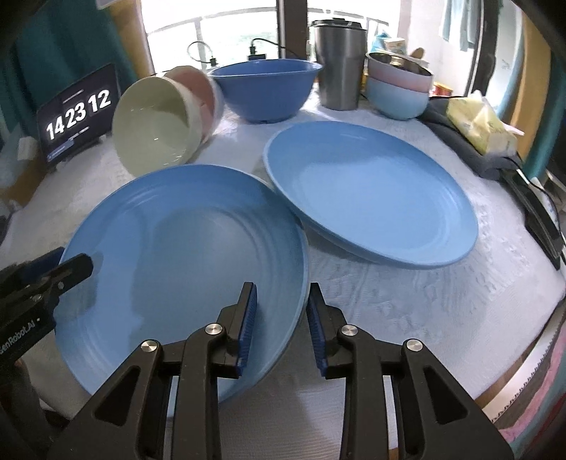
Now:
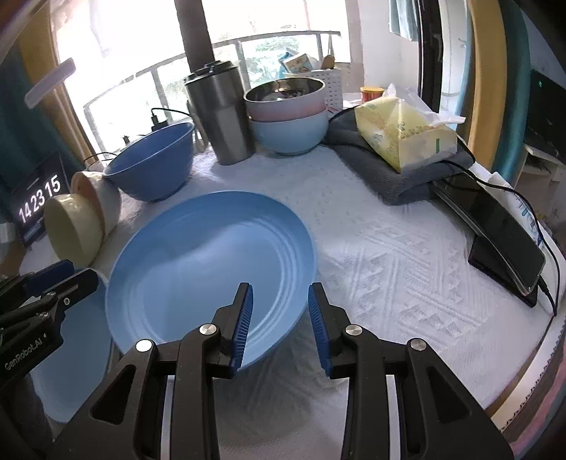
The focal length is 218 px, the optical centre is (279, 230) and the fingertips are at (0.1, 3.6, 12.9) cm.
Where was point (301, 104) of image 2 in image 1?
[416, 79]
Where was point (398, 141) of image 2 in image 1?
[488, 133]
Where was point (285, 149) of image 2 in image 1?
[393, 112]
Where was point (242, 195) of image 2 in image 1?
[380, 134]
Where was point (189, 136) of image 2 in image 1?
[319, 69]
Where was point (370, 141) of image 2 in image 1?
[459, 126]
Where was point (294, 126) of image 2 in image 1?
[407, 95]
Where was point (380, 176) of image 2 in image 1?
[470, 154]
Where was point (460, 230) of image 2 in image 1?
[517, 207]
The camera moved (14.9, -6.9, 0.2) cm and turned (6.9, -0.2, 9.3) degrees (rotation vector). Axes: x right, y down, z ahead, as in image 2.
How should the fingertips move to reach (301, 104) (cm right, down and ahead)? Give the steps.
Match in image 1: (416, 79)
Lens distortion: too large to triangulate
Depth ≈ 23.9 cm
Right of the camera ≈ 2.7 cm
Down from the camera ≈ -15.9 cm
From the fingertips = (right, down, depth) - fingertips = (2.7, -15.9, 23.9) - (0.1, 3.6, 12.9) = (2.6, -19.5, 11.0) cm
Is that point where the fingertips would close? no
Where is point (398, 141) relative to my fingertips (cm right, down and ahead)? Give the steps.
Match in image 1: (488, 133)
Lens distortion: too large to triangulate
Depth ≈ 19.2 cm
Right of the camera ≈ 12.6 cm
Down from the camera ≈ -9.5 cm
From the fingertips = (right, down, depth) - fingertips = (12.6, -9.5, 19.2) - (0.1, 3.6, 12.9) = (12.5, -13.1, 6.3) cm
Is that point where the fingertips would close? no
